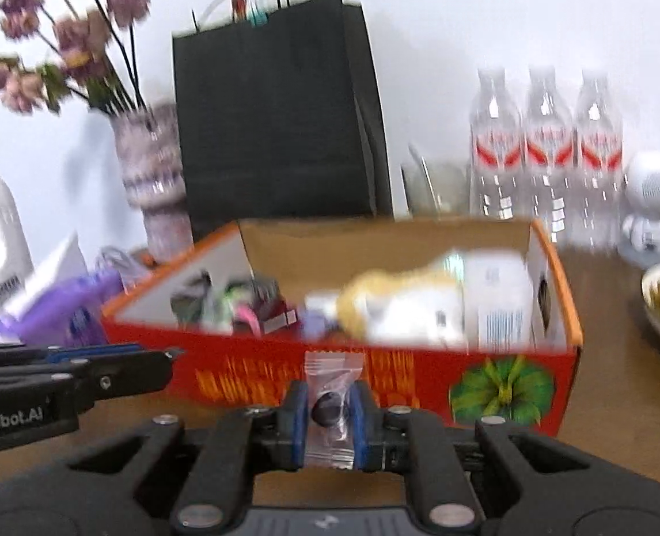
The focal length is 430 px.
Work out how far the plush toy at (395, 303) is from the red cardboard box at (407, 380).
(1) 10.2 centimeters
(2) 5.1 centimeters
Answer: (2) 5.1 centimeters
Distance between pixel (538, 417) and pixel (247, 357) please
(1) 35.0 centimeters
(2) 17.6 centimeters
(3) 8.9 centimeters
Answer: (2) 17.6 centimeters
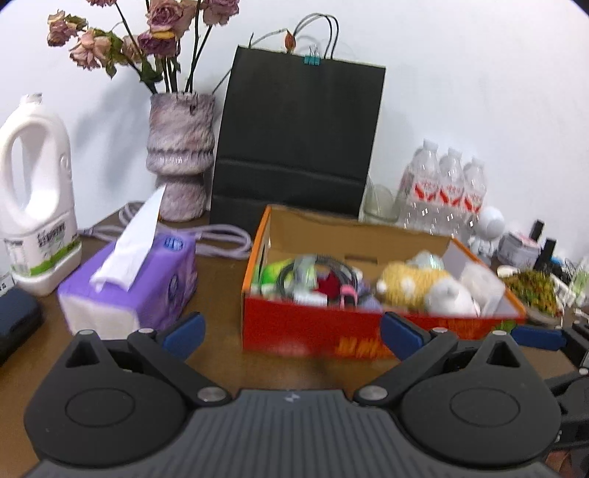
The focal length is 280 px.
Work out how far the tissue pack at (140, 291) is from pixel (331, 323).
(1) 32.4 centimeters
(2) 65.8 centimeters
(3) 15.9 centimeters
Answer: (3) 15.9 centimeters
Distance between pixel (352, 17) and pixel (66, 328) please
(1) 36.5 centimeters
(2) 129.5 centimeters
(3) 243.8 centimeters
(4) 68.8 centimeters
Answer: (4) 68.8 centimeters
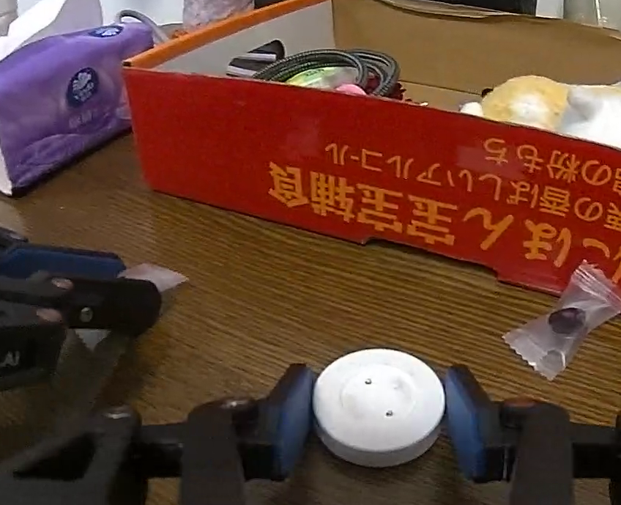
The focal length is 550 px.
Work out how far the purple tissue pack at (47, 110) is from the shallow red cardboard box at (450, 205).
(1) 24.5 centimeters
(2) 11.9 centimeters
Answer: (1) 24.5 centimeters
Distance between the round white disc at (377, 407) and pixel (302, 319) please
(1) 3.3 centimeters
(2) 10.4 centimeters
(3) 5.8 centimeters
(4) 18.5 centimeters
Answer: (3) 5.8 centimeters
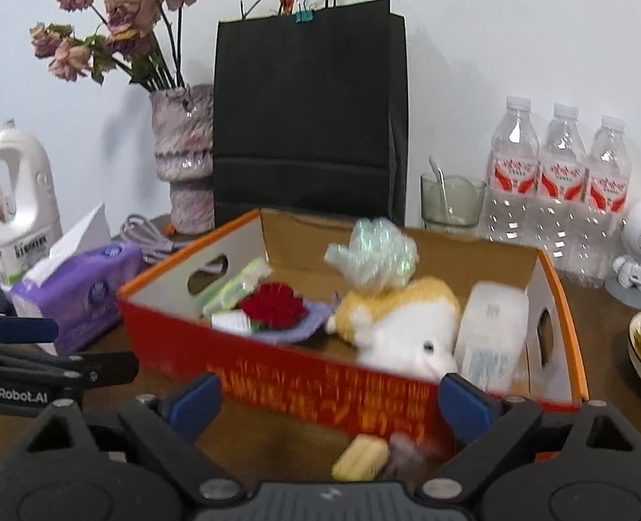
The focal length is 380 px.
Work out how far the small yellow block at (360, 456) is from the red box at (280, 378).
(1) 12.1 centimeters
(2) 6.8 centimeters
(3) 21.4 centimeters
Answer: (2) 6.8 centimeters
Distance between pixel (133, 140) and the plush toy at (396, 322) please
(1) 109.3 centimeters
(2) 51.8 centimeters
(3) 35.6 centimeters
(4) 75.2 centimeters
Answer: (4) 75.2 centimeters
